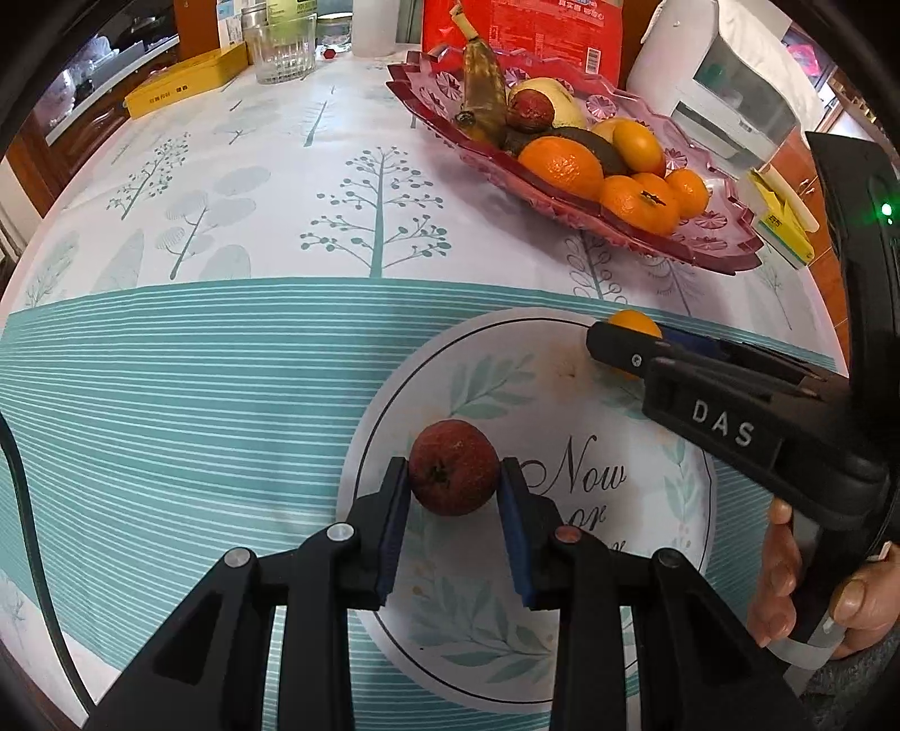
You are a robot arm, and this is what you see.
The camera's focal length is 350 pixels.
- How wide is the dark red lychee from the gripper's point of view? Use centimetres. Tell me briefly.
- Probably around 3.0 cm.
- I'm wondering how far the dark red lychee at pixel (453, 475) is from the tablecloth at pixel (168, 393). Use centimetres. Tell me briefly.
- 14.3 cm
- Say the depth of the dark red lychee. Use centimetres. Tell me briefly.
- Roughly 10.5 cm from the viewpoint.
